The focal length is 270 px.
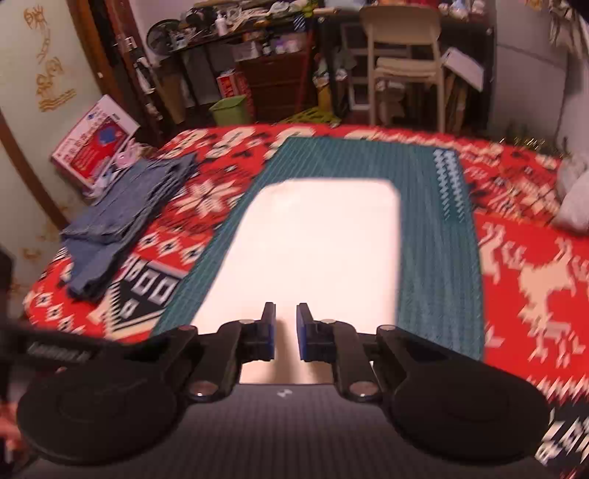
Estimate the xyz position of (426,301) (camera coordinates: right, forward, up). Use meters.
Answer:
(0.124, 0.211, -0.051)

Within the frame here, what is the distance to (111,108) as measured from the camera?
1262 millimetres

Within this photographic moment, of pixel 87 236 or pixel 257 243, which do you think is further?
pixel 87 236

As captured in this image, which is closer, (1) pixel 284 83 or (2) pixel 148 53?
(1) pixel 284 83

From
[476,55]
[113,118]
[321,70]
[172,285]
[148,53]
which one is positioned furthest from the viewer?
[148,53]

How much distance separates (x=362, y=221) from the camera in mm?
227

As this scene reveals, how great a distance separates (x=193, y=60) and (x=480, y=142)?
2410 mm

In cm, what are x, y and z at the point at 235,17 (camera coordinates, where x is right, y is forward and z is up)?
(-32.0, 135.9, 151.7)

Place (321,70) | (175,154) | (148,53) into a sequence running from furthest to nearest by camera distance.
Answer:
1. (148,53)
2. (321,70)
3. (175,154)

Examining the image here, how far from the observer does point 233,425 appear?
0.04m

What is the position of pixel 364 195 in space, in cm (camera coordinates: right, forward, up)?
(7.7, 24.7, 4.3)

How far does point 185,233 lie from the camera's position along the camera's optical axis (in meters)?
0.34

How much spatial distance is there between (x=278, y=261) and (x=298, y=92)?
167.0 centimetres

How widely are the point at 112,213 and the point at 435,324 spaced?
1.465ft

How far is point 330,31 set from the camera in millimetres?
1243

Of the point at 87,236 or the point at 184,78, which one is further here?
the point at 184,78

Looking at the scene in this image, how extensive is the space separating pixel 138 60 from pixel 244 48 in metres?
0.76

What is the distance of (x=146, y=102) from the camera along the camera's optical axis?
1.64 metres

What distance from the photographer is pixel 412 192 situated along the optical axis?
0.31 meters

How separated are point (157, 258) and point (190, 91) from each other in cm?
225.3

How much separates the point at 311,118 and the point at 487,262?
1525mm

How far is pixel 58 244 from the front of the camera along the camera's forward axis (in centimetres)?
115.5

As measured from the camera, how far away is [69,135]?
1047 mm
